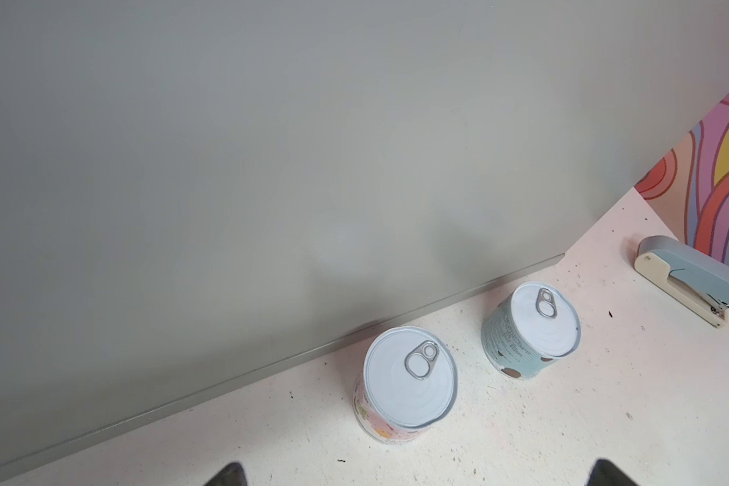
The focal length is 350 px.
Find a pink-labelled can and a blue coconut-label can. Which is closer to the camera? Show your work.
Pink-labelled can: at (408, 382), depth ≈ 26.5 cm
Blue coconut-label can: at (530, 333), depth ≈ 31.9 cm
Compare the depths: 26.5 < 31.9
Answer: pink-labelled can
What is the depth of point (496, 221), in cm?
26.5
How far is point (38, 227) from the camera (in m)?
0.106
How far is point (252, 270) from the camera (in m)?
0.172
